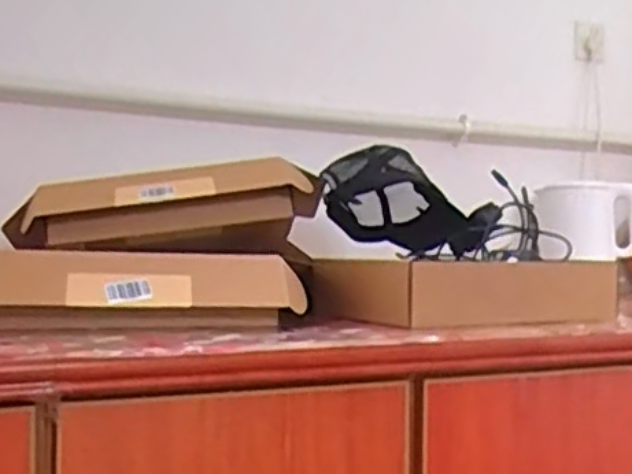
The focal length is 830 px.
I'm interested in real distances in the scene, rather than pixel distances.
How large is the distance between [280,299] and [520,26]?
109.1 cm

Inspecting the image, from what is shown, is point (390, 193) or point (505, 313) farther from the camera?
point (390, 193)

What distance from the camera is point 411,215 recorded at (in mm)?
1226

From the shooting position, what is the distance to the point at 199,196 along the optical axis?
1.122 m

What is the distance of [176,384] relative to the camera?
0.790m

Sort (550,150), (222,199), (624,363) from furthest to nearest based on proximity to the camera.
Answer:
(550,150), (222,199), (624,363)

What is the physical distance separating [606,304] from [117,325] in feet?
2.052

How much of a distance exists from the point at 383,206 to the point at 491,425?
38.9 centimetres

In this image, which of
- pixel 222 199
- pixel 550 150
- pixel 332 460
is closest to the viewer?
pixel 332 460

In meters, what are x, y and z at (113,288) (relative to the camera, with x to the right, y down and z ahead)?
(-0.226, 0.057, 0.922)

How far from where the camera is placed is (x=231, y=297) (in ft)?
3.113

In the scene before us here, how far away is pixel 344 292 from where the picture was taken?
3.704 feet

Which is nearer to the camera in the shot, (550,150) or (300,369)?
(300,369)

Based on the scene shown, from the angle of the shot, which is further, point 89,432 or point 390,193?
point 390,193

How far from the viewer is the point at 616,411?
989 mm

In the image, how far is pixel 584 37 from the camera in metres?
1.608

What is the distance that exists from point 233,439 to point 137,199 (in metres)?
0.400

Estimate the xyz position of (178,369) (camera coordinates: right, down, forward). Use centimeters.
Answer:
(-13.0, 12.6, 78.6)

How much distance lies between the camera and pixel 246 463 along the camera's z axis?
81.5cm

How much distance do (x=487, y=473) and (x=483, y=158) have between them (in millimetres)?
763

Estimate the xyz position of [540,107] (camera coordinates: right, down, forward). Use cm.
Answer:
(51.9, -29.9, 191.4)

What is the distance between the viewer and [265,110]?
1.702m

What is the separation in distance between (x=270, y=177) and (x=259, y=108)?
0.597 metres
